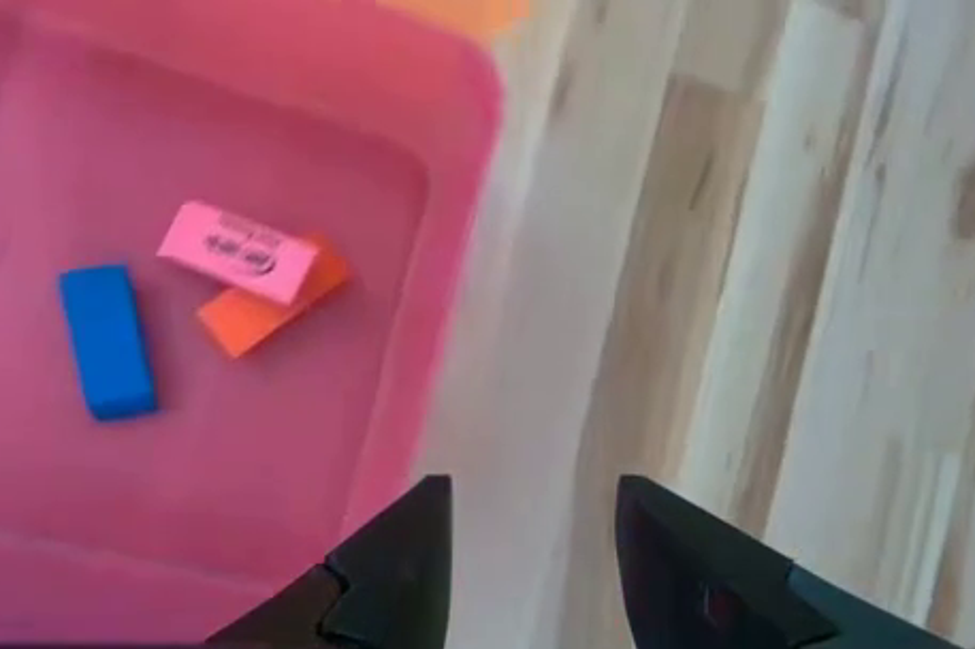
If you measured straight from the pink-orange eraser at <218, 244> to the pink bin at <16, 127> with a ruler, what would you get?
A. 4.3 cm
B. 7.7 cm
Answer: B. 7.7 cm
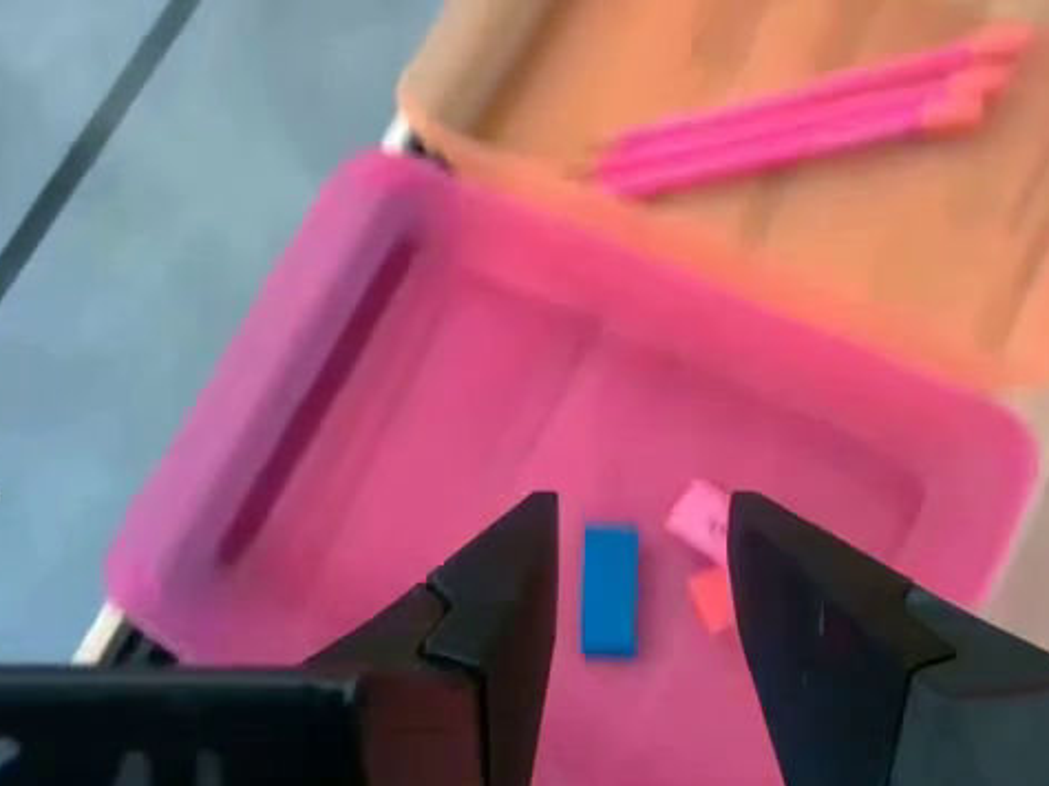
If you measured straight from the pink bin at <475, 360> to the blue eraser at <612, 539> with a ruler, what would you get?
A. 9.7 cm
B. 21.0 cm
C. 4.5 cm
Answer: A. 9.7 cm
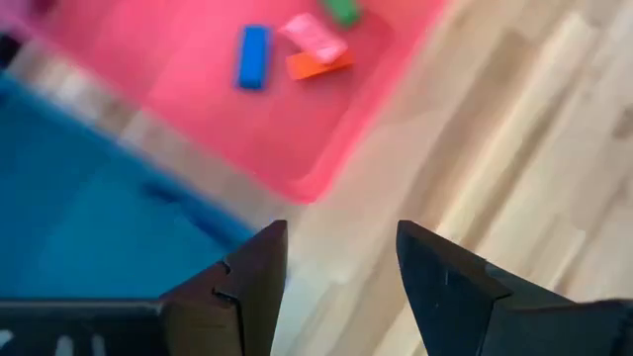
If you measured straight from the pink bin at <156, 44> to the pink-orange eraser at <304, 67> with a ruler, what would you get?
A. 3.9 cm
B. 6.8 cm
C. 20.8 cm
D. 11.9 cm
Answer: D. 11.9 cm
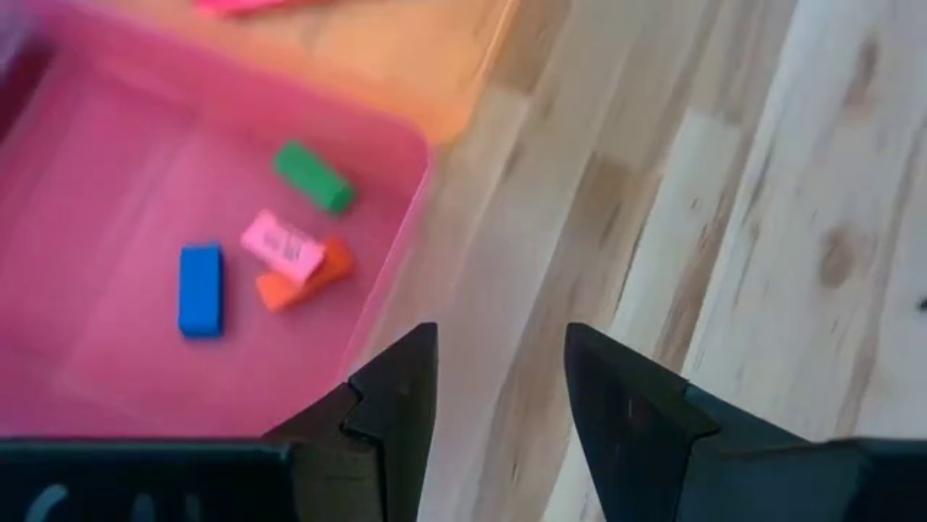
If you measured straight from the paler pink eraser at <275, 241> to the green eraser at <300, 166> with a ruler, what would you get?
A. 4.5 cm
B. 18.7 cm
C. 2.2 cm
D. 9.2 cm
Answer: A. 4.5 cm
